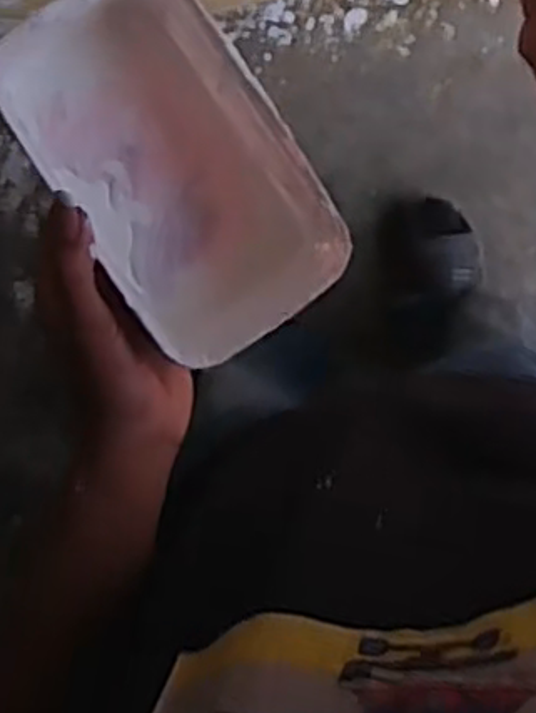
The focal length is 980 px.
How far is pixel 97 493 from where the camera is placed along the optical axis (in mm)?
493

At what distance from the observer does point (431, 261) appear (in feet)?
4.776

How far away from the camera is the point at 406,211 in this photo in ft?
4.754

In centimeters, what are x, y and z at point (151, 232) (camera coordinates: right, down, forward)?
(-6.3, -6.7, 52.2)

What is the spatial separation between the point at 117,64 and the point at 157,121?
38 millimetres

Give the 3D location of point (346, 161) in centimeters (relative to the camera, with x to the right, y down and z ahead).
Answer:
(11.7, -29.3, 145.0)

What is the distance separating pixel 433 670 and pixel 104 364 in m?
0.204

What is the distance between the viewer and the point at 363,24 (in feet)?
4.583

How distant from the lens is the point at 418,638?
1.217 ft

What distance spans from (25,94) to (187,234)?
116 millimetres

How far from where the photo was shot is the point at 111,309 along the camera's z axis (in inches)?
18.09

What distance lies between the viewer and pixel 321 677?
0.350m

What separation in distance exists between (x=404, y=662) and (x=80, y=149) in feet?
0.970

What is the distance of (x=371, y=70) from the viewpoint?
1.414m

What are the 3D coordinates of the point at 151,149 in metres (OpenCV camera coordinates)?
(-0.063, -0.112, 0.515)

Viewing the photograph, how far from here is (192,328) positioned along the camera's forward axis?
529mm

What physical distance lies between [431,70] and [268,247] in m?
0.976
